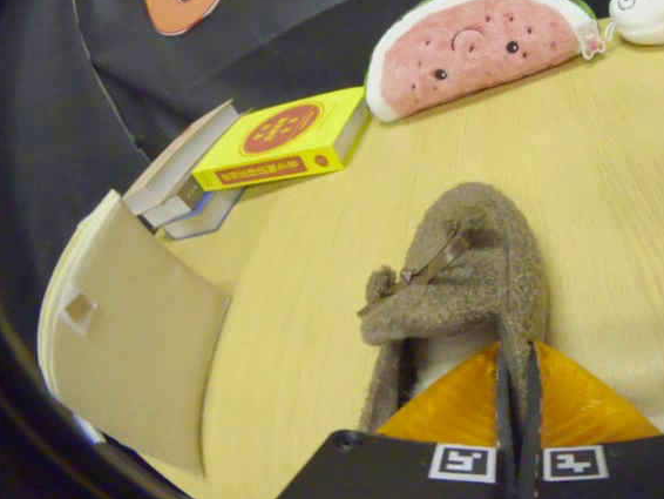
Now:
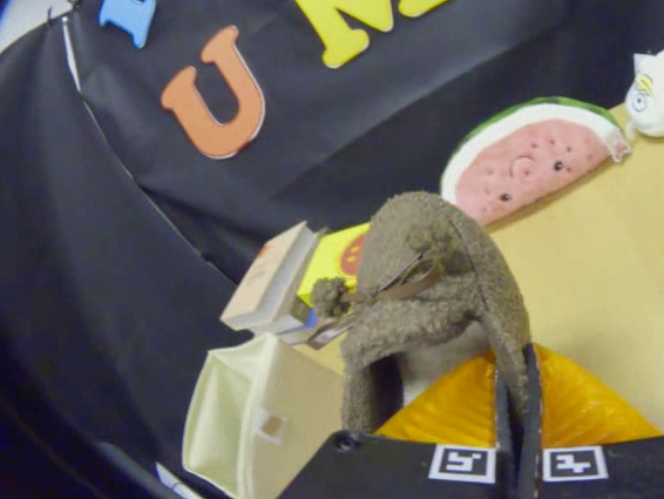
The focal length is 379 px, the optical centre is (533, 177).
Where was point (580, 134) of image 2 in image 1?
[546, 16]
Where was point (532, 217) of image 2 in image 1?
[470, 107]
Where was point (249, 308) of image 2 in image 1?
[143, 185]
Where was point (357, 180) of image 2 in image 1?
[299, 70]
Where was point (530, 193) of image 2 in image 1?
[472, 74]
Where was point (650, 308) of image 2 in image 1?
[585, 229]
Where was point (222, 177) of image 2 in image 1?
[169, 56]
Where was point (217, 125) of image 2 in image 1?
[178, 2]
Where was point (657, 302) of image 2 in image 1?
[597, 222]
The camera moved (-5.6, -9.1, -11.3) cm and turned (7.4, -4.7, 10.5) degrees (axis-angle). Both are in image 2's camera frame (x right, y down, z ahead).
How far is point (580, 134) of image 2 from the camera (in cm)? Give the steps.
Match in image 1: (546, 16)
Lens distortion: too large to triangulate
Depth by eye: about 54.4 cm
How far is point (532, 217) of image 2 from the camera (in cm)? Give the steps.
Match in image 1: (470, 107)
Lens distortion: too large to triangulate
Depth by eye: about 59.0 cm
